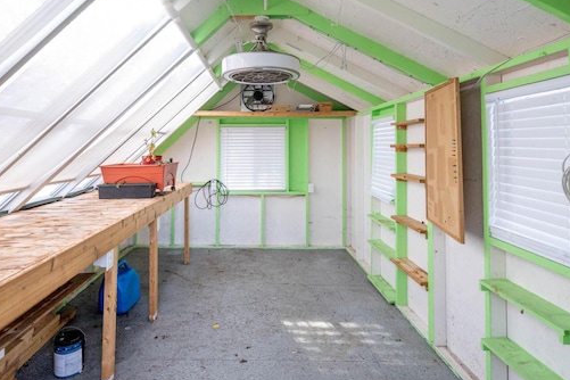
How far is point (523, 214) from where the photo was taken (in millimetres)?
1672

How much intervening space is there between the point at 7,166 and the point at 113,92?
759mm

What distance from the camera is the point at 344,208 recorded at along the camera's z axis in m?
5.14

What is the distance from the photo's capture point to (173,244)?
16.4 feet

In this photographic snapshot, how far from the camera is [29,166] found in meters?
1.98

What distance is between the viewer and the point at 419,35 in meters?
2.04

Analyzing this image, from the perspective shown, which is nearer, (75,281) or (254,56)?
(254,56)

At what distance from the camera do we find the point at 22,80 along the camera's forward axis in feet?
4.22

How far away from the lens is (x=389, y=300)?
3.18 m

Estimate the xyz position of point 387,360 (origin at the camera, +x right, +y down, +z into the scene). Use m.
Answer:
(0.71, 1.20, 2.31)

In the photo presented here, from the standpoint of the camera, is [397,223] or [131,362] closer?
[131,362]

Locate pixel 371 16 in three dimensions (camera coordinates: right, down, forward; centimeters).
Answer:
(55, -113, 212)

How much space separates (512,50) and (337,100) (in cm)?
314

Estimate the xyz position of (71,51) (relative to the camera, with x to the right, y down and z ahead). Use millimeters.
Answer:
(-988, -637, 1392)

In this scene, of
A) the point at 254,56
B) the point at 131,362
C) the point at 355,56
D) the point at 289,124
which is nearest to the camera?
the point at 254,56

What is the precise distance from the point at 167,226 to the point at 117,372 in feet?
10.3

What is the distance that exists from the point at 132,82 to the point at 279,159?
3.10 meters

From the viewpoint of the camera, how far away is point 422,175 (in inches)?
108

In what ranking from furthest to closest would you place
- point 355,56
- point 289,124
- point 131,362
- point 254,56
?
point 289,124 → point 355,56 → point 131,362 → point 254,56

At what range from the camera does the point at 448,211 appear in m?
2.02

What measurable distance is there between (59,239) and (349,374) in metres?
1.93

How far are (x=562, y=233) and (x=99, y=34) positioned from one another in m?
2.26

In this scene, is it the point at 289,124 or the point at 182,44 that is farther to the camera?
the point at 289,124
